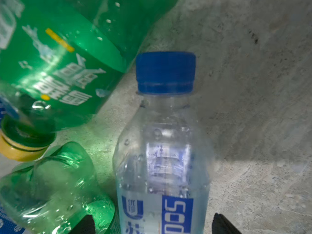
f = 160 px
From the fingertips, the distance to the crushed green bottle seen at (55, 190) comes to 7.0 centimeters.
